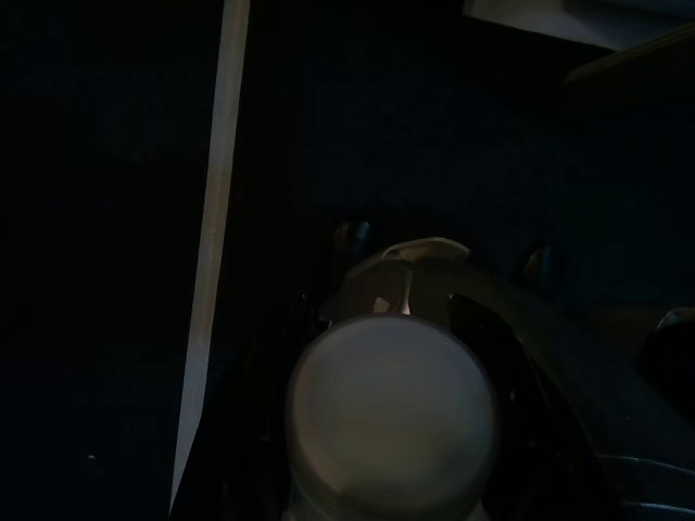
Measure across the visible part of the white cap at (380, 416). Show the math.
Physical size ≈ 3.6 cm
Opposite edges: (286, 416), (500, 416)
Apparent size = 500 − 286 = 214 px
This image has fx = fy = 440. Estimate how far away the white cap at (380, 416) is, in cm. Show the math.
Depth = focal length × physical size ÷ apparent size = 440 × 3.6 ÷ 214 = 7.4 cm
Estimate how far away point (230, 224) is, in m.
0.581
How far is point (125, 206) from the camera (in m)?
0.564
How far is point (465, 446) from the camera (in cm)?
7.1
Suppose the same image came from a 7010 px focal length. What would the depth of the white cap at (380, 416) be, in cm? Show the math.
Depth = focal length × physical size ÷ apparent size = 7010 × 3.6 ÷ 214 = 117.9 cm
